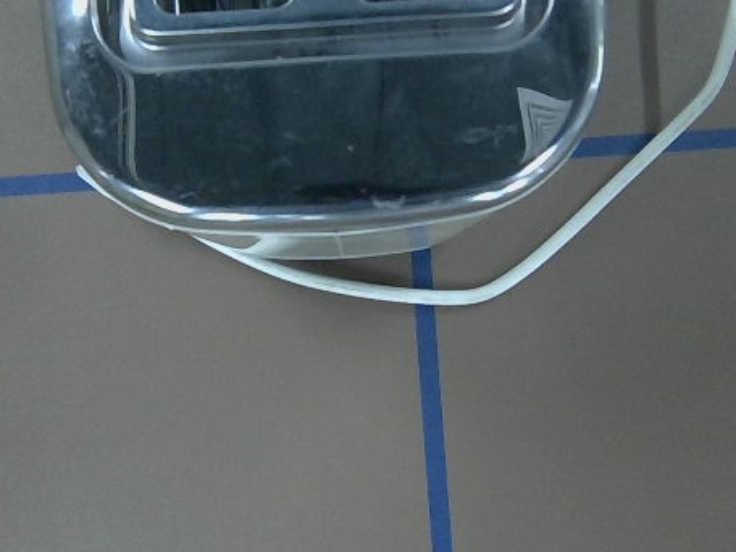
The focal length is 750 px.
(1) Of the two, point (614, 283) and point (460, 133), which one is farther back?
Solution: Point (614, 283).
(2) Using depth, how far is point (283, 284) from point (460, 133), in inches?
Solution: ~7.8 inches.
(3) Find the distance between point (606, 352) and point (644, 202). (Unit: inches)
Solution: ~3.1 inches.
